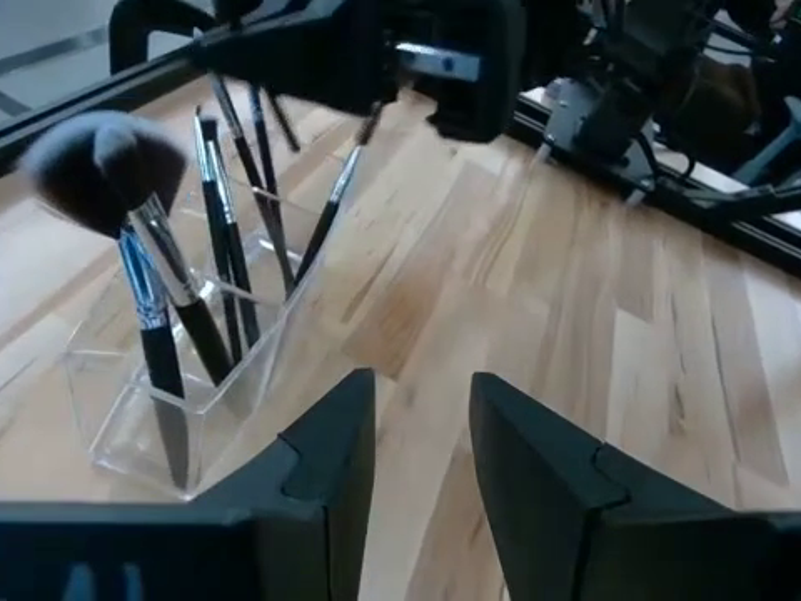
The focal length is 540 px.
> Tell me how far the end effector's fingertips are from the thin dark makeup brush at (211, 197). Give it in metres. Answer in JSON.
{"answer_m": 0.189}
